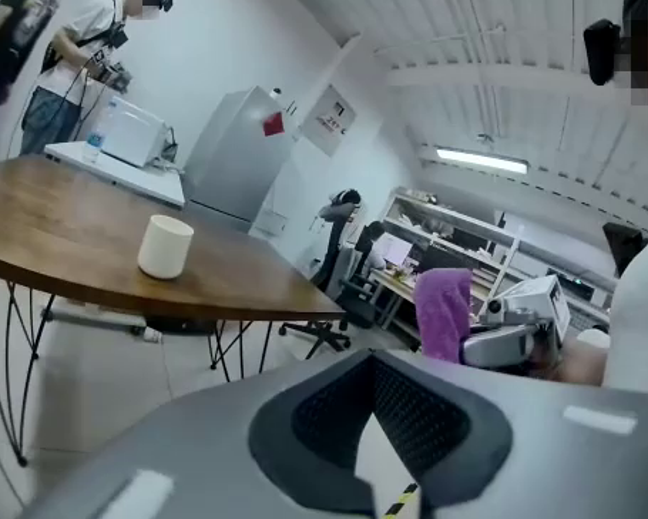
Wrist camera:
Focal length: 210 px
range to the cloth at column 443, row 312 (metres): 0.16
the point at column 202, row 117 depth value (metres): 1.58
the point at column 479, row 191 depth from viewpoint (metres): 2.96
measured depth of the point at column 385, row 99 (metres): 2.28
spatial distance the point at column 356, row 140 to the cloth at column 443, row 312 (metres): 2.67
